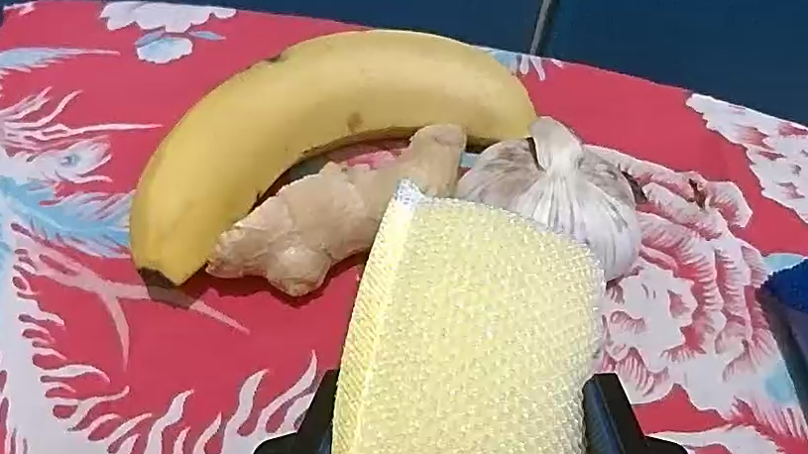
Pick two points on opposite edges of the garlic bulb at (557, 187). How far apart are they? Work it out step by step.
Physical size ≈ 5.0 cm
Endpoints: (489, 148), (640, 235)
Size in pixels = √((640 − 489)² + (235 − 148)²) = 174 px
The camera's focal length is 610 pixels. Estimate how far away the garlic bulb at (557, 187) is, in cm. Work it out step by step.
Distance from the camera = focal length × physical size / size in pixels = 610 × 5.0 / 174 = 17.5 cm
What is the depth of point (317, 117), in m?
0.19
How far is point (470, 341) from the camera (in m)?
0.11
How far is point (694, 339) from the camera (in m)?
0.18
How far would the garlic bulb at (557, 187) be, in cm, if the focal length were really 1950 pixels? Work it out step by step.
Distance from the camera = focal length × physical size / size in pixels = 1950 × 5.0 / 174 = 56.0 cm
